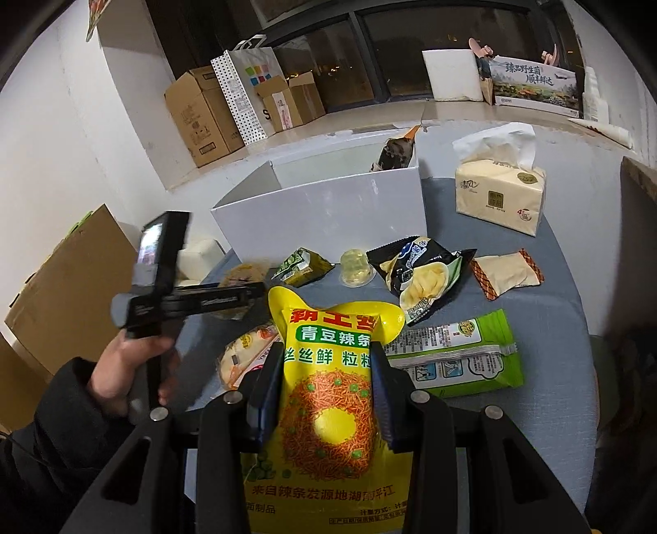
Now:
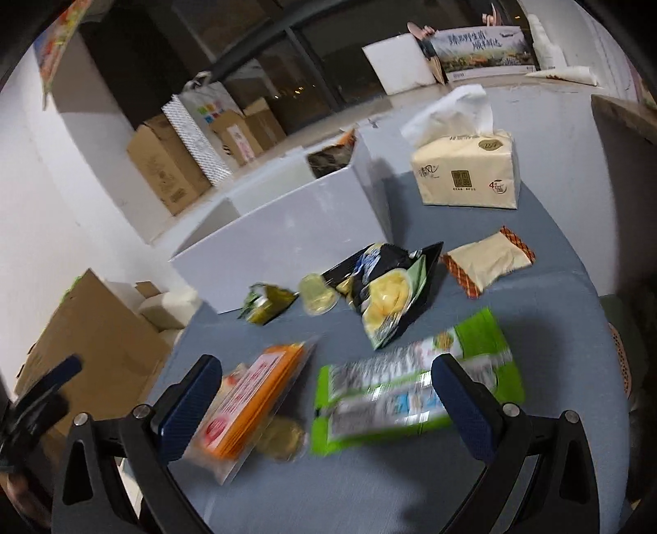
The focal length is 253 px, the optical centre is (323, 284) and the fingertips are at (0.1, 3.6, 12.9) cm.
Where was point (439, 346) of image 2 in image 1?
[463, 332]
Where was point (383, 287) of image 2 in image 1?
[424, 274]
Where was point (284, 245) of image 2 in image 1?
[326, 219]
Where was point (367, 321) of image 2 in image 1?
[403, 299]
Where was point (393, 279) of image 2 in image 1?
[434, 269]
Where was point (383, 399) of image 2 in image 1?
[414, 365]
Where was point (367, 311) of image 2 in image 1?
[406, 291]
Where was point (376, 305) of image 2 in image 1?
[415, 288]
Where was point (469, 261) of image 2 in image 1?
[492, 270]
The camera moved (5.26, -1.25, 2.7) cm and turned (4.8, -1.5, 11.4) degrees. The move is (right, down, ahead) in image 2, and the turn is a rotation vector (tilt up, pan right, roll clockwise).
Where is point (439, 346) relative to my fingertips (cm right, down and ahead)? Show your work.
Same point in image 1: (463, 332)
Lens distortion: too large to triangulate
Estimated depth ≈ 15.9 cm
Right of the camera ≈ 8.1 cm
Down from the camera ≈ 4.3 cm
From the fingertips = (right, down, depth) − fingertips = (8.1, 4.3, 15.9) − (0.1, 3.6, 12.9) = (8.0, 0.7, 3.0) cm
If I closed now, would that point be between the fingertips? no
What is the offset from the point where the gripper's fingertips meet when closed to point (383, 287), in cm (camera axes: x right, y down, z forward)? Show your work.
Same point in image 1: (424, 274)
Lens distortion: too large to triangulate
Estimated depth ≈ 19.5 cm
Right of the camera = (x − centre x) × depth ÷ focal length = (383 − 323) × 19.5 ÷ 253 = 4.6 cm
Down from the camera = (y − centre y) × depth ÷ focal length = (287 − 284) × 19.5 ÷ 253 = 0.2 cm
From the fingertips = (right, down, depth) − fingertips = (4.6, 0.2, 19.5) − (0.1, 3.6, 12.9) = (4.5, -3.4, 6.6) cm
If I closed now, would that point be between the fingertips? no
